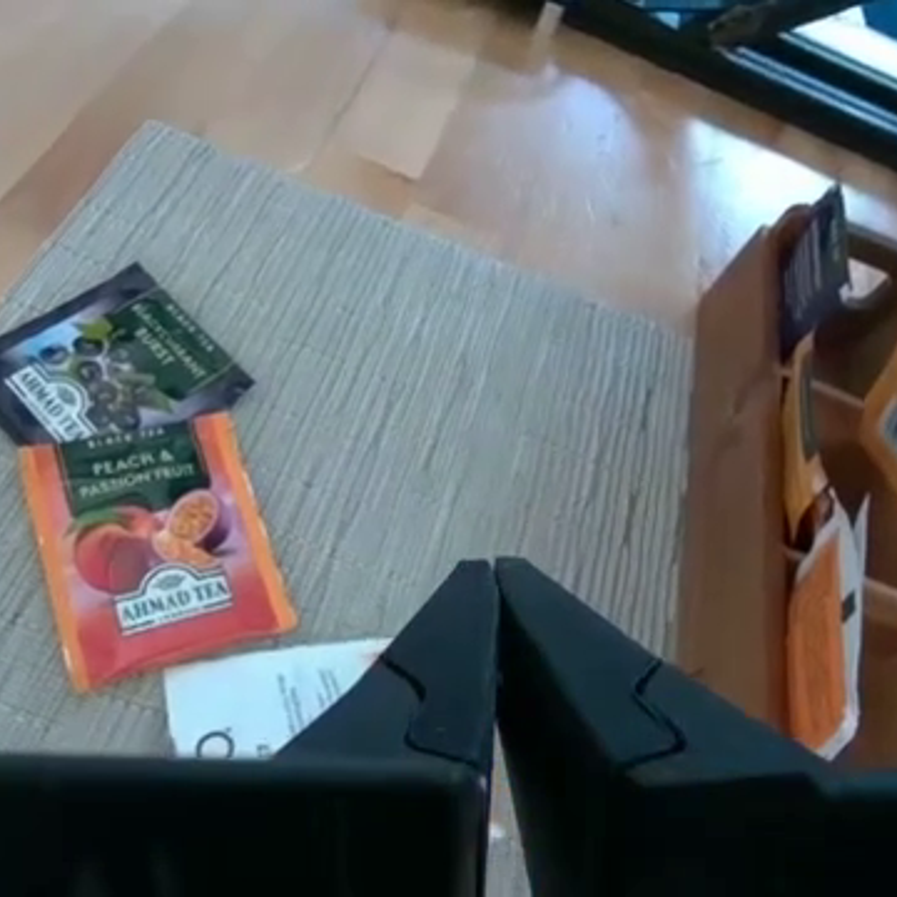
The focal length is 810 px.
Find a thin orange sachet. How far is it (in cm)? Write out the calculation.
Location: (168, 589)
Opposite edges: (46, 572), (254, 510)
Apparent size = √((254 − 46)² + (572 − 510)²) = 217 px
Physical size ≈ 6.3 cm
Distance from the camera = focal length × physical size ÷ apparent size = 810 × 6.3 ÷ 217 = 23.5 cm
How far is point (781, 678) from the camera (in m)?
0.221
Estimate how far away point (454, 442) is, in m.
0.298
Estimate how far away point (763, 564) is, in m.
0.243
